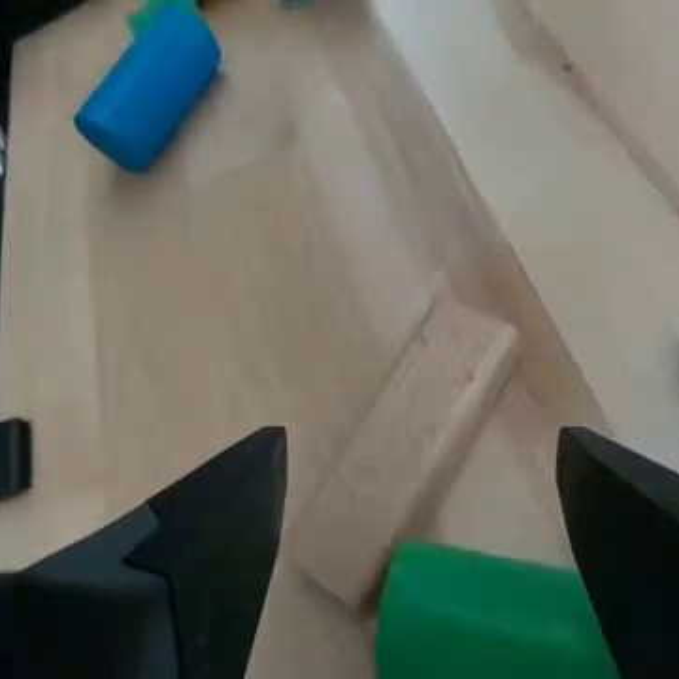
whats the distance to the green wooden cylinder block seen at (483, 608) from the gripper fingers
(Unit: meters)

0.033

